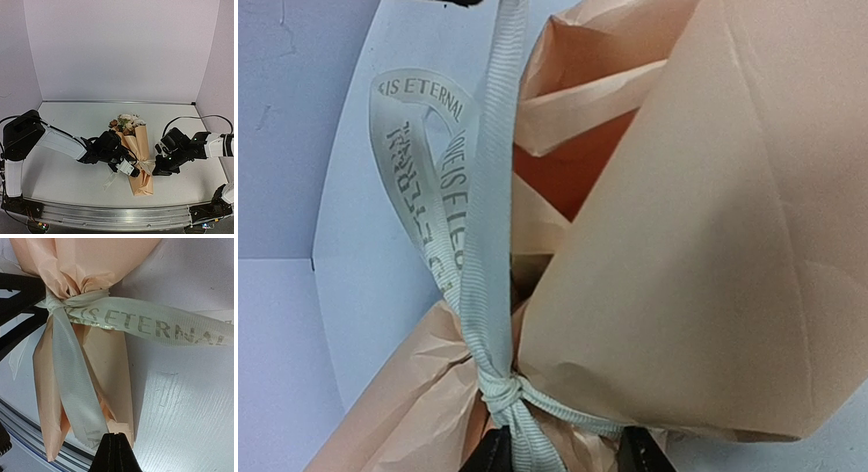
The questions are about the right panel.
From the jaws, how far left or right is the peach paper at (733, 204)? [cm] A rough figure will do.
3 cm to the right

